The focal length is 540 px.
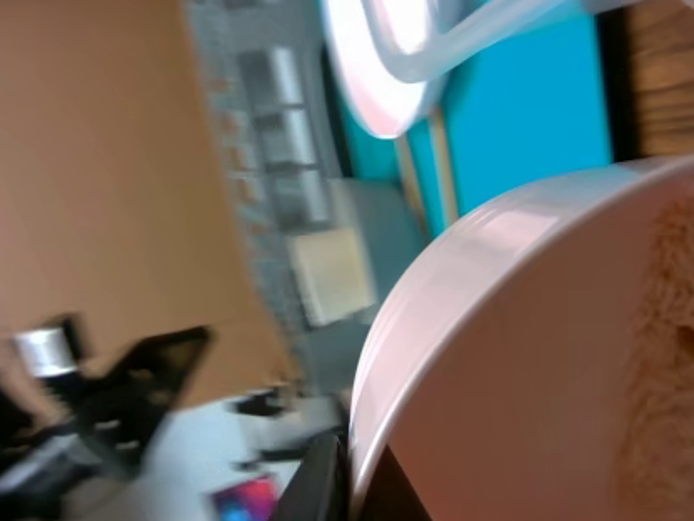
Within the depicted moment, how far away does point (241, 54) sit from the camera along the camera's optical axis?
45.4cm

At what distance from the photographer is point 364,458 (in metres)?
0.074

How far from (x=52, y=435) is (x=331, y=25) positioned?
1.280 feet

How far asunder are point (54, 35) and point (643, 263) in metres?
1.029

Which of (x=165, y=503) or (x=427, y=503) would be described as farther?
(x=165, y=503)

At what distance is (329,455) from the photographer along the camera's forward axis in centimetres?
8.3

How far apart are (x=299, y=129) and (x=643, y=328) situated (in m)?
0.393

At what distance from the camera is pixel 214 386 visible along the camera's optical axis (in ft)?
3.501

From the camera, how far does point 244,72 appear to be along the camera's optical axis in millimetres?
457

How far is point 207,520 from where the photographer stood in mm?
2970

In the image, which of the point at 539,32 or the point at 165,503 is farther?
the point at 165,503

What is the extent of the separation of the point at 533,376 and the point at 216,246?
0.945 meters

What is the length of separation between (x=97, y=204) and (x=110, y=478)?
0.659 m

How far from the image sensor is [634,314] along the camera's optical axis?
121 millimetres

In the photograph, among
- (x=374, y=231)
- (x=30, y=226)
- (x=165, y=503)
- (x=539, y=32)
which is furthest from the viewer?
(x=165, y=503)

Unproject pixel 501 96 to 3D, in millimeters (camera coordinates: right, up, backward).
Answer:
(78, 83, -274)

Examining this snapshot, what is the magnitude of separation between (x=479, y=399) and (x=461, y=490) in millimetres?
23

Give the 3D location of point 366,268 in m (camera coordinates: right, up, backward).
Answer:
(0.013, -0.005, -0.380)

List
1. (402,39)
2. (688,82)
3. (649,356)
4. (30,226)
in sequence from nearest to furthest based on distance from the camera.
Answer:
(649,356)
(688,82)
(402,39)
(30,226)

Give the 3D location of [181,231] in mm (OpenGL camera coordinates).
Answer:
(-307, 54, -1003)

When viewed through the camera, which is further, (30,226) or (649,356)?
(30,226)

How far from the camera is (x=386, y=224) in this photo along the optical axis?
0.384m

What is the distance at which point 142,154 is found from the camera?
3.168ft
